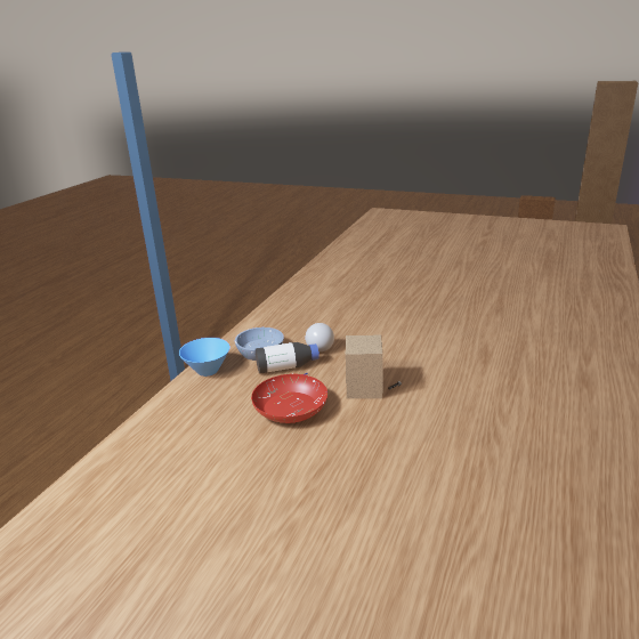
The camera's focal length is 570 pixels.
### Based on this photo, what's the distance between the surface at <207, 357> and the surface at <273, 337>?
About 142 mm.

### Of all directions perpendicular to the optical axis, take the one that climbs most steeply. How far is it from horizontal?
About 64°.

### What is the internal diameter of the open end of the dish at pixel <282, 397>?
About 124 mm.

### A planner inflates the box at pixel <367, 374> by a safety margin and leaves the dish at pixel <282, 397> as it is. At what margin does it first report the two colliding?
About 34 mm.

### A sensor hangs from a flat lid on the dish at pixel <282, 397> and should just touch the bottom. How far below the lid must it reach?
About 25 mm.

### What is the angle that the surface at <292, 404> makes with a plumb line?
About 90°.

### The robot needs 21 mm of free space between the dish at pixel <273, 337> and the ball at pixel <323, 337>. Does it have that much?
Yes.

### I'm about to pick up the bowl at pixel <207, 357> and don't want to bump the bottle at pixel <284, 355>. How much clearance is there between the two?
About 47 mm.

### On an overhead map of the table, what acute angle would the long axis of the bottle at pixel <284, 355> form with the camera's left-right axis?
About 14°.

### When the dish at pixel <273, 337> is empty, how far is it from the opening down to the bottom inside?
About 23 mm.

